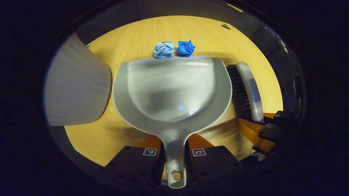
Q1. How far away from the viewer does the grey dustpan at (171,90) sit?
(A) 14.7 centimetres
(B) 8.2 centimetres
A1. A

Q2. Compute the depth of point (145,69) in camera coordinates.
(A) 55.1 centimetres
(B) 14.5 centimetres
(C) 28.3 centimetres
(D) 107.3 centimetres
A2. B

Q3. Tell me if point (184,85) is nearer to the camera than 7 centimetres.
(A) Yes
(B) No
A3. B

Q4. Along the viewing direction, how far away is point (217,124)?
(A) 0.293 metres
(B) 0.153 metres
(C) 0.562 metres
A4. B

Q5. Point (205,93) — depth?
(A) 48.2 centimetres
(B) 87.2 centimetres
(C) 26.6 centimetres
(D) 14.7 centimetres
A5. D

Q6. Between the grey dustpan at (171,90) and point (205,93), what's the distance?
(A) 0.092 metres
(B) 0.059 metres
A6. B

